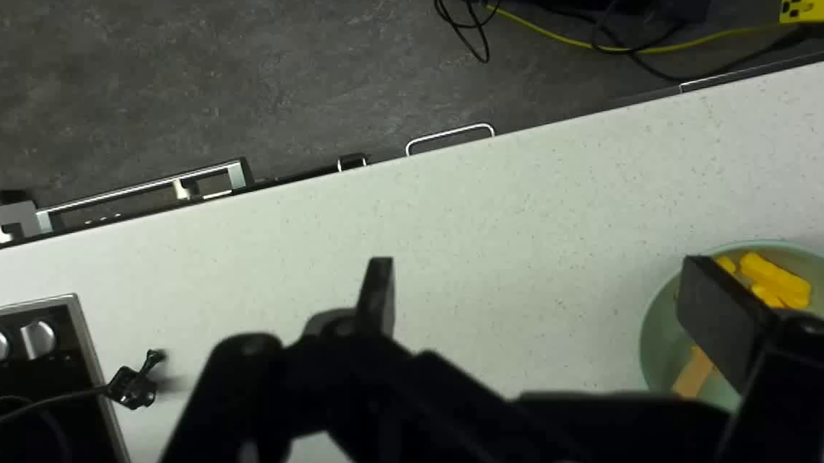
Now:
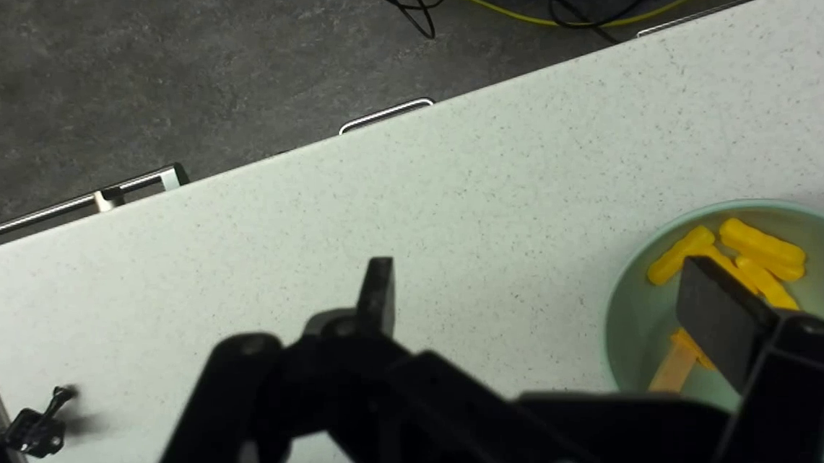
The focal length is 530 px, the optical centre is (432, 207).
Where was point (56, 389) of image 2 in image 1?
[149, 351]
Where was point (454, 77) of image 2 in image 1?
[491, 90]
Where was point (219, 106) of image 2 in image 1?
[265, 101]
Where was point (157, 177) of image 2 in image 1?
[224, 168]
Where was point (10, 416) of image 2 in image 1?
[105, 372]
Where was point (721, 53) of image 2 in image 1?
[753, 113]
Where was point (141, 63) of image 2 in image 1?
[195, 55]
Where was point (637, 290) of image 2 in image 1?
[666, 306]
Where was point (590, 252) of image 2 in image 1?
[626, 270]
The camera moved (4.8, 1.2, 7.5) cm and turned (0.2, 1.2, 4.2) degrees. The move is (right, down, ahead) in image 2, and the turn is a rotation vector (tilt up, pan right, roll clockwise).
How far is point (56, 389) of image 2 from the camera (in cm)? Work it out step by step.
In image 1: (149, 351)
Lens distortion: small
Without the rotation = (149, 351) rotated by (-0.2, -1.2, -4.2) degrees = (146, 376)
Disparity in x = 146 − 56 = 90 px
Pixels from centre = 146 − 432 = -286 px
Depth = (focal length × move right − pixels from centre × move ahead) / disparity = (530 × 4.8 − (-286) × 7.5) / 90 = (2544 − (-2145)) / 90 = 4689 / 90 = 52.1 cm
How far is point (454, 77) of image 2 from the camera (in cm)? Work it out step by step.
In image 1: (491, 90)
Lens distortion: small
Without the rotation = (491, 90) rotated by (-0.2, -1.2, -4.2) degrees = (471, 89)
Disparity in x = 471 − 454 = 17 px
Pixels from centre = 471 − 432 = 39 px
Depth = (focal length × move right − pixels from centre × move ahead) / disparity = (530 × 4.8 − 39 × 7.5) / 17 = (2544 − 292.5) / 17 = 2251.5 / 17 = 132.4 cm
